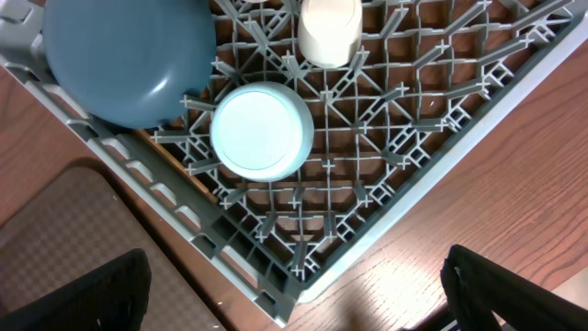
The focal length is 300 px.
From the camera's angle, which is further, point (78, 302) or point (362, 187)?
point (362, 187)

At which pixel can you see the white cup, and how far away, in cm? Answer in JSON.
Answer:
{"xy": [328, 33], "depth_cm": 28.6}

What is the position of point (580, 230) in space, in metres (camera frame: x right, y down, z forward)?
(0.369, 0.084, 0.377)

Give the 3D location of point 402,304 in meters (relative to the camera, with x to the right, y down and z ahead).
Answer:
(0.156, 0.196, 0.413)

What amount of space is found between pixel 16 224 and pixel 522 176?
2.403ft

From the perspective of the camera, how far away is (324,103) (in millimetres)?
379

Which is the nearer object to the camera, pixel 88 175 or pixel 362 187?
pixel 362 187

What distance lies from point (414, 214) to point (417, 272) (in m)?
0.082

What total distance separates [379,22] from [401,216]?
0.243m

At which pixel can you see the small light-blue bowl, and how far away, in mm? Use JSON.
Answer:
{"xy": [262, 131], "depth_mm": 309}

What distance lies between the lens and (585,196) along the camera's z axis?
1.223ft

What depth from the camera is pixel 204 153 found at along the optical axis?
15.79 inches

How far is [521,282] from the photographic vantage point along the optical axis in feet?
0.223

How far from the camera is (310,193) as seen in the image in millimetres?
400

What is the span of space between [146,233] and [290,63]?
0.319 metres

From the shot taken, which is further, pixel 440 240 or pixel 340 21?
pixel 440 240

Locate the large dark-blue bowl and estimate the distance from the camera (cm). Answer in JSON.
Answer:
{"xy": [129, 60], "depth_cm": 31.2}

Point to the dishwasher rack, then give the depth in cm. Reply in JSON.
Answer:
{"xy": [363, 241], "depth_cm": 38.0}

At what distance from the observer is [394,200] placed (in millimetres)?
375

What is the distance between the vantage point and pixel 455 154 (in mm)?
360

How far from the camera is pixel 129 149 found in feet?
1.196
